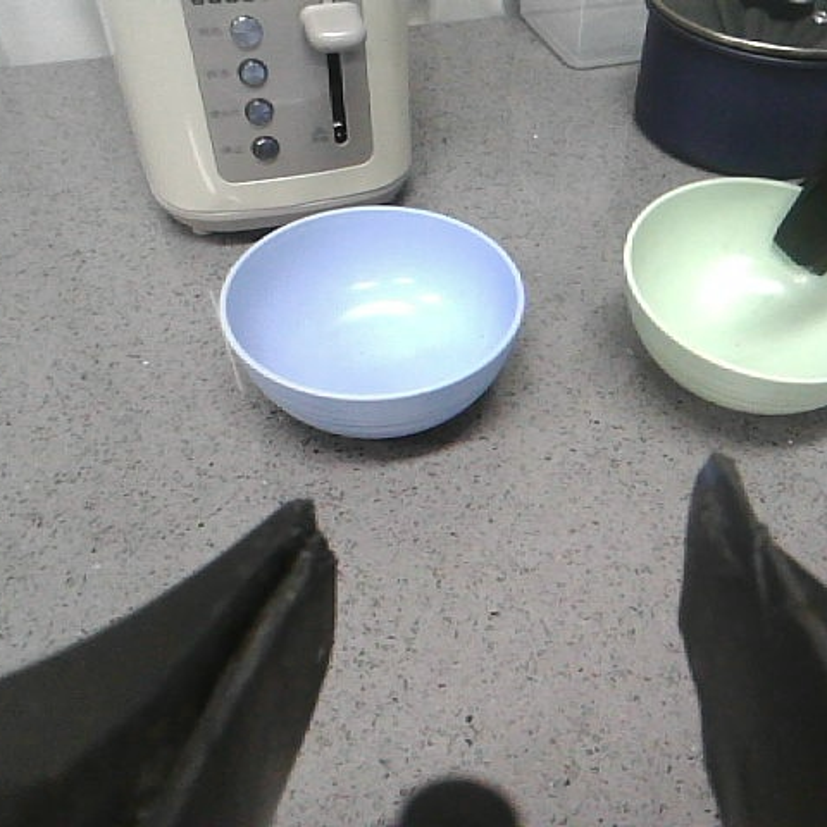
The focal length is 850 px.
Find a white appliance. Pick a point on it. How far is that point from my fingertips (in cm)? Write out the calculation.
Where the fingertips would meet: pixel (523, 620), depth ≈ 11.6 cm
White appliance: pixel (271, 104), depth ≈ 43.1 cm
Forward = object depth - fingertip depth = 43.1 - 11.6 = 31.5 cm
Right of the fingertips ≈ -12.8 cm
Down from the fingertips ≈ -17.2 cm
Total distance = √(forward² + right² + down²) = √(31.5² + (-12.8)² + (-17.2)²) = 38.1 cm
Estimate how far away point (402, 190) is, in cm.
53.6
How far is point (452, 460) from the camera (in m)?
0.386
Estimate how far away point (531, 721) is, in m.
0.305
